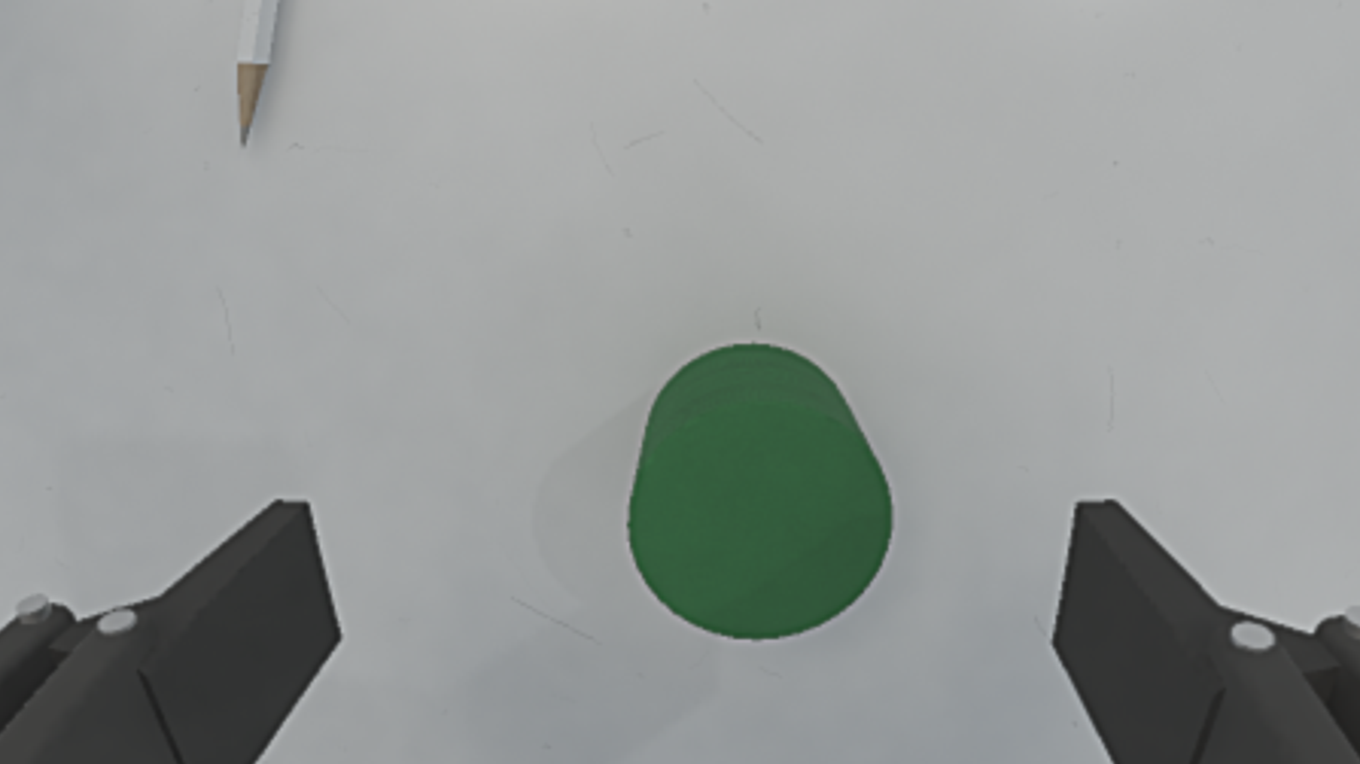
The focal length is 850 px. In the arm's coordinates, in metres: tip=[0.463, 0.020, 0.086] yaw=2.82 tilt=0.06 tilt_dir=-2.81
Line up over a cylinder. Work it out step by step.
Cylinder: pixel (756, 497)
Where the gripper would land: (687, 484)
Error right in the image ≈ 0.013 m
Error up in the image ≈ -0.003 m
Image right, in the arm's axes = (cos(yaw), sin(yaw)) = (cos(2.82), sin(2.82)) = (-0.949, 0.316)
Image up, in the arm's axes = (-sin(yaw), cos(yaw)) = (-0.316, -0.949)
Move = error right × image right + error up × image up = 0.013 × (-0.949, 0.316) + (-0.003) × (-0.316, -0.949) = (-0.011, 0.007) m
Target = tip + move = (0.463, 0.020) + (-0.011, 0.007) = (0.452, 0.027) m
Length of the move = √((-0.011)² + 0.007²) = 0.013 m
Lined up before the move (within 0.02 m)? 0.013 < 0.02, so yes
